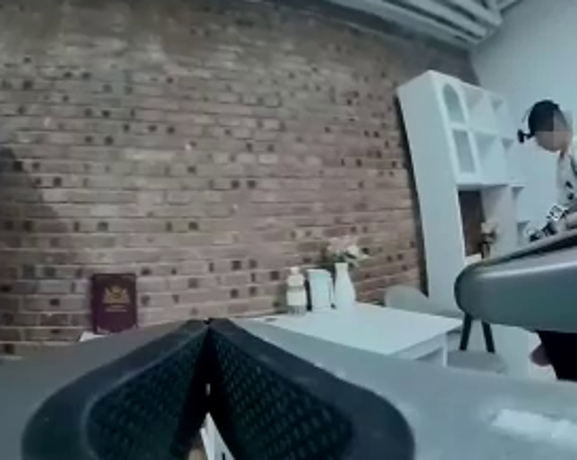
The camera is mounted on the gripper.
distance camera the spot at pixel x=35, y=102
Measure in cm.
Around 95.5 centimeters.

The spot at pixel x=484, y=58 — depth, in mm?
Around 2534 millimeters.

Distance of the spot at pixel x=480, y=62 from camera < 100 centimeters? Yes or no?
No.

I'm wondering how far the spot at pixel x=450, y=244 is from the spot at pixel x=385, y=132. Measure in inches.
Around 29.3 inches.

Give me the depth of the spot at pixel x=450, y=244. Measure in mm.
Around 1745 millimeters.

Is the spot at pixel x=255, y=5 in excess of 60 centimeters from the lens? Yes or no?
Yes.

